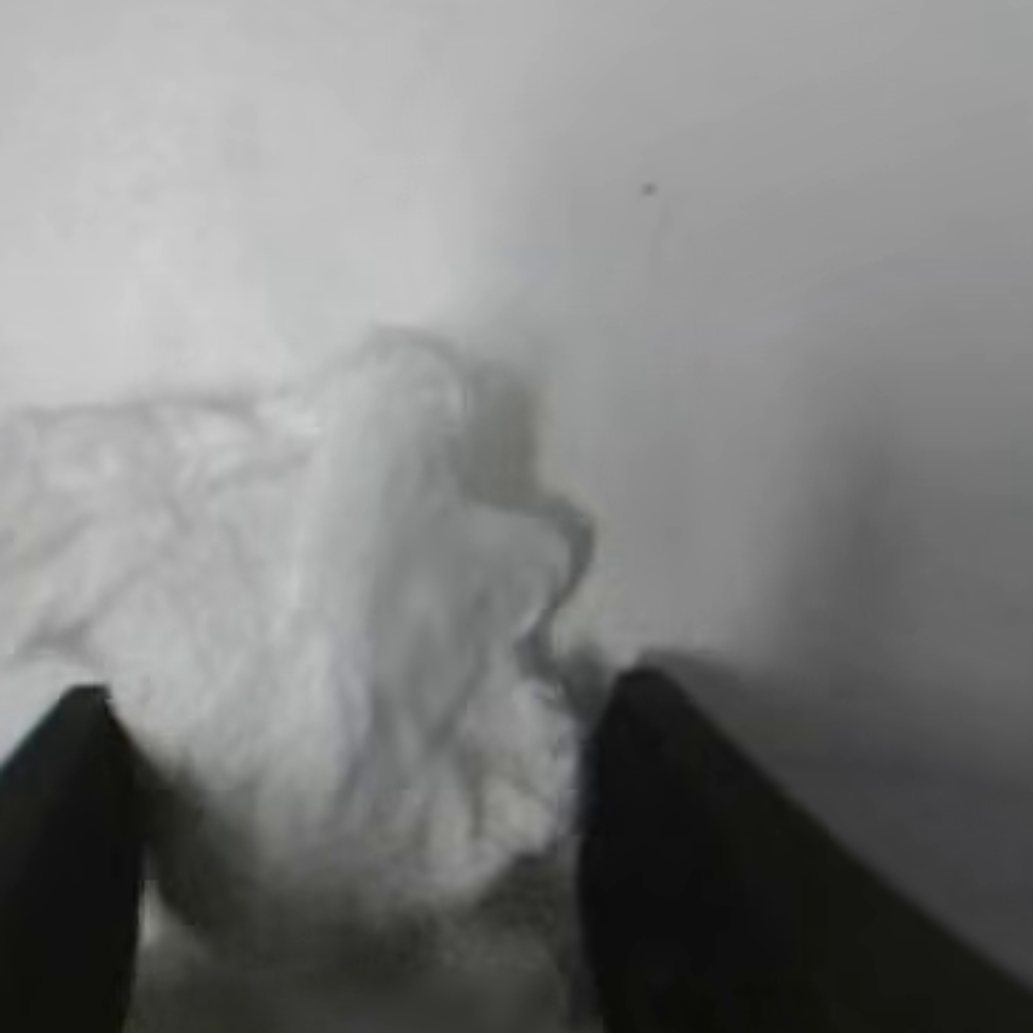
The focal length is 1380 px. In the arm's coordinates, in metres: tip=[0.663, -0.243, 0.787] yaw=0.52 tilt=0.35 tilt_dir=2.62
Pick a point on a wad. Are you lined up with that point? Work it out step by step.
Wad: at (321, 621)
Going straight down, the gripper lands at: (369, 803)
Error right in the picture ~ -0.002 m
Error up in the picture ~ 0.018 m
Picture right, in the arm's axes = (cos(yaw), sin(yaw)) = (cos(0.52), sin(0.52)) = (0.868, 0.497)
Picture up, in the arm's axes = (-sin(yaw), cos(yaw)) = (-0.497, 0.868)
Move = error right * picture right + error up * picture up = -0.002 * (0.868, 0.497) + 0.018 * (-0.497, 0.868) = (-0.011, 0.015) m
Goal = tip + move = (0.663, -0.243) + (-0.011, 0.015) = (0.652, -0.228) m
Length of the move = sqrt((-0.011)**2 + 0.015**2) = 0.019 m
Lined up (within 0.02 m)? 0.019 < 0.02, so yes
